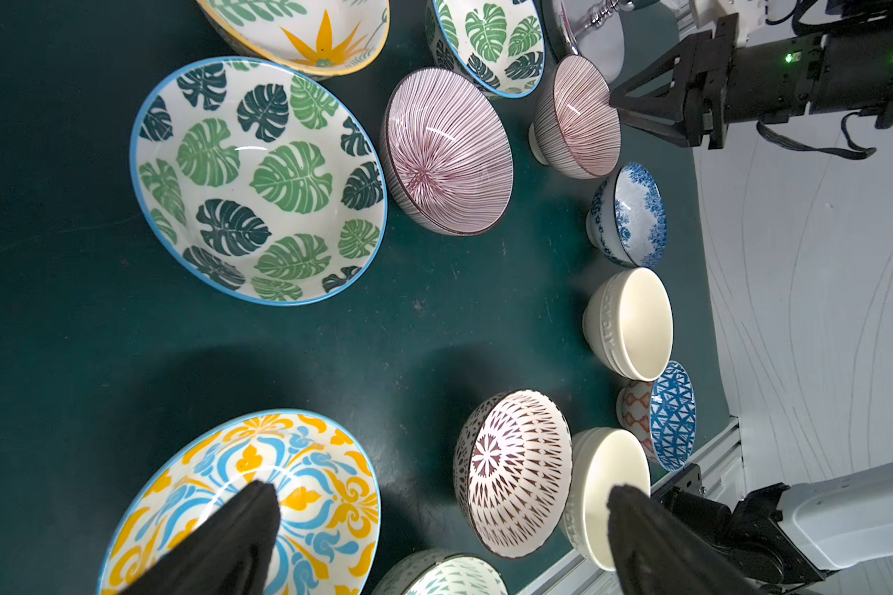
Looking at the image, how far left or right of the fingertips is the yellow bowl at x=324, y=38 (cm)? left 8.2 centimeters
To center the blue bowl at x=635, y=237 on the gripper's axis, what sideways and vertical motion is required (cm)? right 23.2 centimeters, down 3.6 centimeters
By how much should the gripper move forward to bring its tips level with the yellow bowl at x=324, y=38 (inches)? approximately 9.2 inches
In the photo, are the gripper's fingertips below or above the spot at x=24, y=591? above
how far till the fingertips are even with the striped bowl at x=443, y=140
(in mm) approximately 244 millimeters
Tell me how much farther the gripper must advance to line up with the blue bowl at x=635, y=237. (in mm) approximately 352 millimeters
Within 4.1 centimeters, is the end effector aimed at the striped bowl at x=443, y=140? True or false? false
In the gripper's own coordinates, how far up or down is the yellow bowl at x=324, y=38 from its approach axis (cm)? up 13.2 centimeters
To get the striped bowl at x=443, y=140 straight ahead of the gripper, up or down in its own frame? up
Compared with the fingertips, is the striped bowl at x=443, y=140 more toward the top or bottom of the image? top
